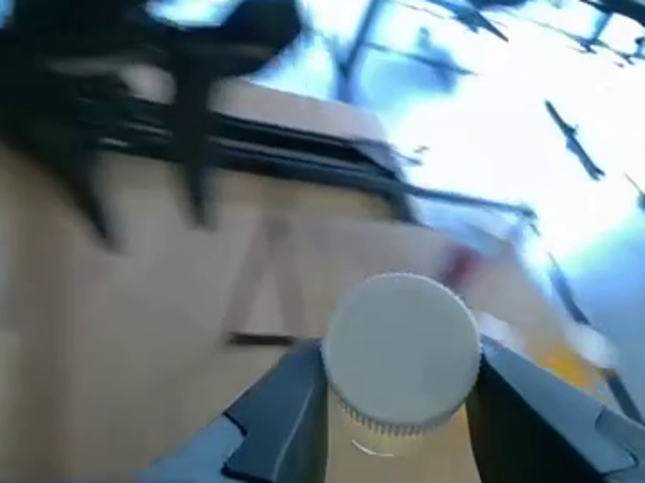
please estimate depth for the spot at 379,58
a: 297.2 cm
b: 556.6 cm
a
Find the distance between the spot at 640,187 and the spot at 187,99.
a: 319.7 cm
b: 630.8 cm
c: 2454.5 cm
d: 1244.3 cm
a
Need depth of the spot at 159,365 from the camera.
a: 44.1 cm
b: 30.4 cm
a
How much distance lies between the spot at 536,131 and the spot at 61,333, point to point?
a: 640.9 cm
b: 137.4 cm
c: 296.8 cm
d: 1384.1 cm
c
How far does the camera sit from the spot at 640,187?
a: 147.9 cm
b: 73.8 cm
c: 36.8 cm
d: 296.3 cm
d
